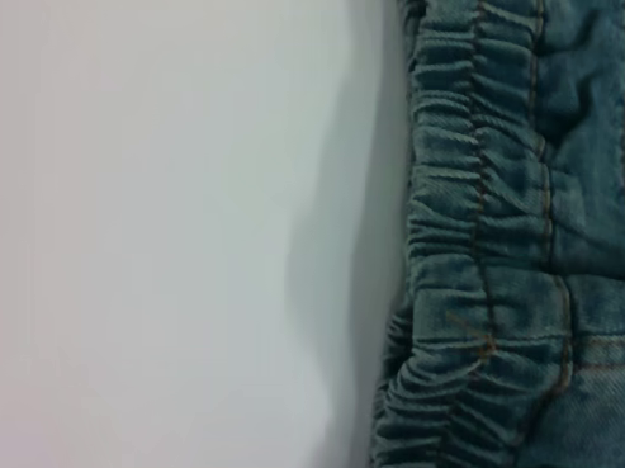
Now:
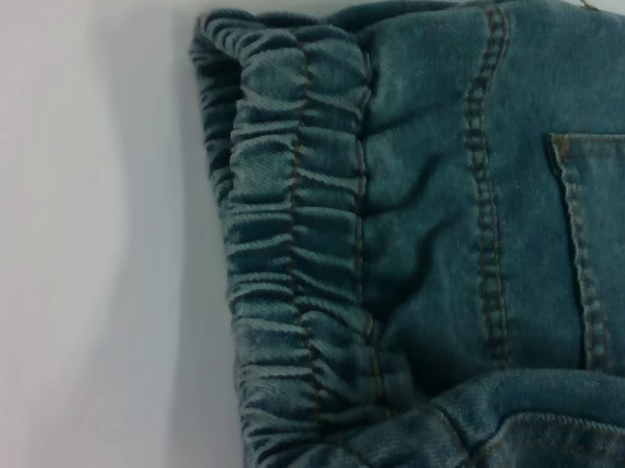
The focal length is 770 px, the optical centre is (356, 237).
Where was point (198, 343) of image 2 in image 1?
[384, 148]
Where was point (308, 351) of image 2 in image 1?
[479, 160]
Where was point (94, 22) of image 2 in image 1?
out of view
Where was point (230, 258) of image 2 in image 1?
[416, 76]
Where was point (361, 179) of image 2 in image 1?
[539, 19]
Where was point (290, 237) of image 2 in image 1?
[471, 65]
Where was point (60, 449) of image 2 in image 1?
[278, 213]
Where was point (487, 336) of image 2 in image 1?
[622, 184]
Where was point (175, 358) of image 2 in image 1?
[365, 157]
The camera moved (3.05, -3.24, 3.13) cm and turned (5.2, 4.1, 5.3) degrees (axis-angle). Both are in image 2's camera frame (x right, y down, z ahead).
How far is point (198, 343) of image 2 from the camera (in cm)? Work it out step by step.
Same point in image 1: (384, 148)
Lens distortion: small
With the camera's turn undone = (384, 148) rotated by (-5.2, -4.1, -5.3) degrees = (324, 219)
Shift in x = 324 - 198 = 126 px
Pixels from centre = 324 - 356 = -32 px
Depth = (focal length * move right - pixels from centre * move ahead) / shift = (770 * 3.05 - (-32) * 3.13) / 126 = (2348.5 - (-100.16)) / 126 = 2448.66 / 126 = 19.4 cm
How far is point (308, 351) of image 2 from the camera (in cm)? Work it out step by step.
Same point in image 1: (479, 160)
Lens distortion: small
With the camera's turn undone = (479, 160) rotated by (-5.2, -4.1, -5.3) degrees = (418, 222)
Shift in y = 222 - 351 = -129 px
Pixels from centre = 222 - 237 = -15 px
Depth = (focal length * move down - pixels from centre * move ahead) / shift = (770 * (-3.24) - (-15) * 3.13) / (-129) = (-2494.8 - (-46.95)) / (-129) = -2447.85 / (-129) = 19.0 cm
